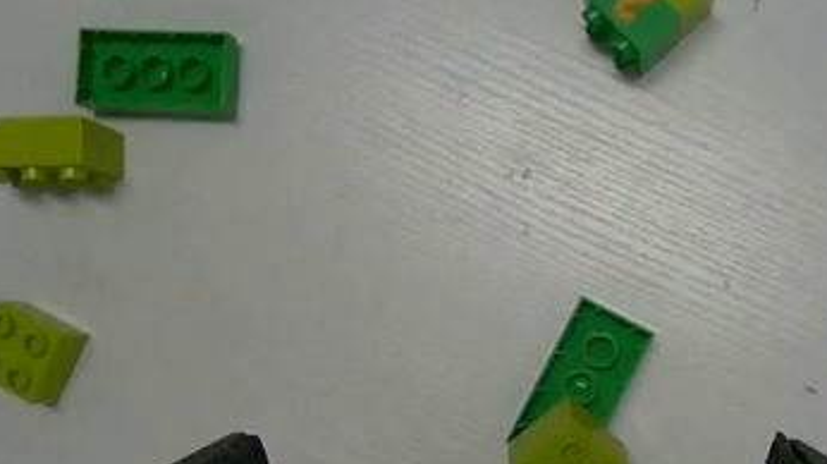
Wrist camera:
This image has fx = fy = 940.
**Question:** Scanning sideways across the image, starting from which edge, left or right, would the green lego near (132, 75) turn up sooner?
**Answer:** left

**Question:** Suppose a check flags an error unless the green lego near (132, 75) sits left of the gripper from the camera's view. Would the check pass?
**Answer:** yes

